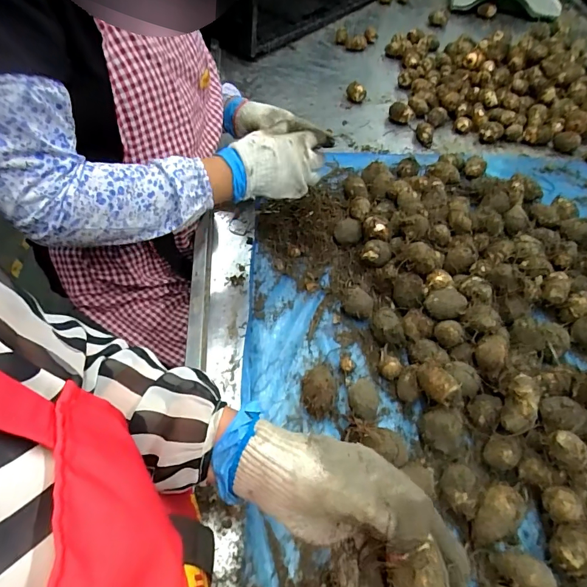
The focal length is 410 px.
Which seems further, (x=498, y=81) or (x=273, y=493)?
(x=498, y=81)

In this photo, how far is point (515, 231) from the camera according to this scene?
64.6 centimetres

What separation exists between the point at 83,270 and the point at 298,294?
0.994 ft

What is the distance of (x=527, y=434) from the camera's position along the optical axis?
0.45 metres

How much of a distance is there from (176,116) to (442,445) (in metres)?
0.49

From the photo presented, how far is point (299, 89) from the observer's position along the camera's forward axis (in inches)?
35.56

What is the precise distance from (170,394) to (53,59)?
0.32 meters

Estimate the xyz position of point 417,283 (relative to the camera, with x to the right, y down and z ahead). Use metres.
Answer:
(0.166, -0.014, 0.549)

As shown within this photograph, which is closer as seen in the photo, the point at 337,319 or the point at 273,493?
the point at 273,493

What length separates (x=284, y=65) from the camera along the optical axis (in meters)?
0.98

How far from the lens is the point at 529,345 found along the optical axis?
50.5 centimetres

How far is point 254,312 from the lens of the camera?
1.854 feet

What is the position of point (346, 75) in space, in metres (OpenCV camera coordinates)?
(0.131, -0.545, 1.004)

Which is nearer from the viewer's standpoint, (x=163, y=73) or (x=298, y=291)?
(x=163, y=73)

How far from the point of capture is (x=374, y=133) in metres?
0.84

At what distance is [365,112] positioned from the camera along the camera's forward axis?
862mm

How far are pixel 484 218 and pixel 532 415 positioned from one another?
292 mm

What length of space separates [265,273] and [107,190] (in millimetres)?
253

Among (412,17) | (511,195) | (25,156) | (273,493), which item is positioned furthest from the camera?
(412,17)

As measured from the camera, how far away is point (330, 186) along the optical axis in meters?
0.73

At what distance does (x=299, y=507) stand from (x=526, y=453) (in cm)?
29.0

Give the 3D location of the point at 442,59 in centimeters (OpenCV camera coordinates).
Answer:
(35.9, -56.6, 97.5)

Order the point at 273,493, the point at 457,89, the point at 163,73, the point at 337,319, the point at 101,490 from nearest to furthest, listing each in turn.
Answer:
the point at 101,490 → the point at 273,493 → the point at 163,73 → the point at 337,319 → the point at 457,89
